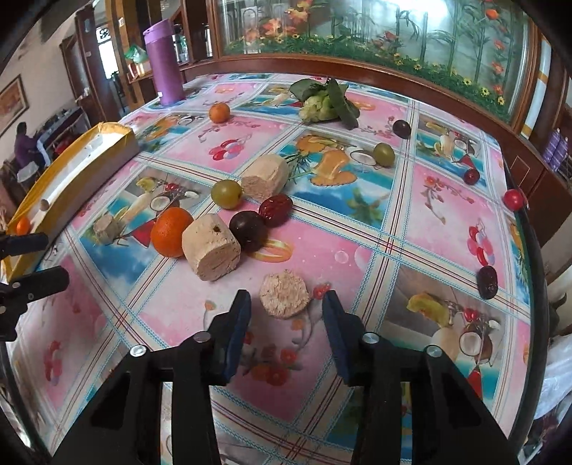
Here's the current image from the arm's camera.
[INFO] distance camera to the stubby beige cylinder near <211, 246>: 11.4 centimetres.
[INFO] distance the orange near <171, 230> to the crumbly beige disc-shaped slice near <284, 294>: 8.2 centimetres.
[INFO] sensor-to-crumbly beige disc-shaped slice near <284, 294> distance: 11.8 centimetres.
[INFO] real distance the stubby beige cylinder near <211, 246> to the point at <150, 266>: 7.3 centimetres.
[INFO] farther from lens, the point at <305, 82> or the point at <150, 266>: The point at <305, 82>.
